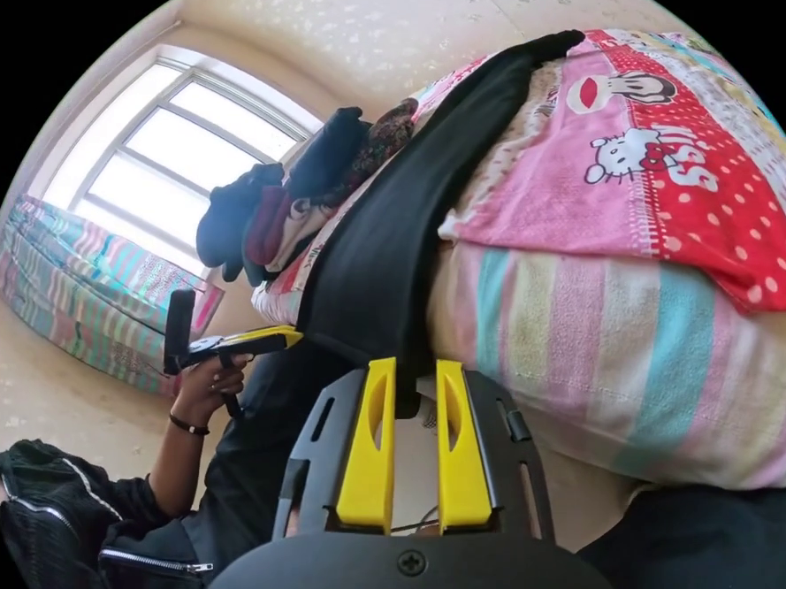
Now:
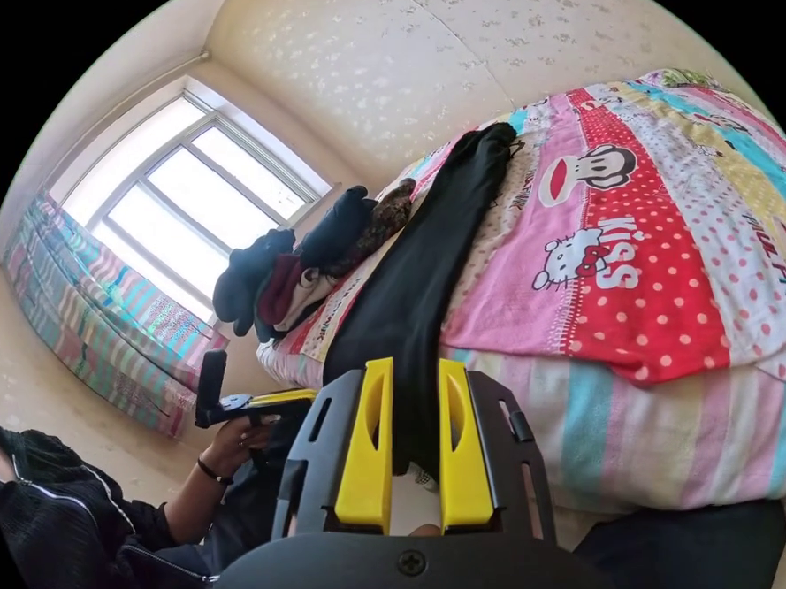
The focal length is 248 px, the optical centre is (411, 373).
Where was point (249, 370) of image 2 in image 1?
[243, 316]
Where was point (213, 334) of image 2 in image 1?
[206, 287]
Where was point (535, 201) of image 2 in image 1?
[564, 109]
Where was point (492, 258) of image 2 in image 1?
[520, 157]
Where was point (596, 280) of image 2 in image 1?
[670, 176]
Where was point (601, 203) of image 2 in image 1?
[648, 113]
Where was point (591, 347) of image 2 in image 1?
[691, 248]
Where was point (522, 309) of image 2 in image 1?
[578, 203]
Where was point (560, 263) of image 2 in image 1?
[617, 156]
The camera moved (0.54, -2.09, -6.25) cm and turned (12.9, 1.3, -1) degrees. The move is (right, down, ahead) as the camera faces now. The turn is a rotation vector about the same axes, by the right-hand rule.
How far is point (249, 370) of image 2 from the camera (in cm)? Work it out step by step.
In image 1: (243, 316)
Lens distortion: too large to triangulate
Depth by eye: about 128.9 cm
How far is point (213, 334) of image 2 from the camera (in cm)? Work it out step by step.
In image 1: (206, 287)
Lens distortion: too large to triangulate
Depth by eye: about 111.4 cm
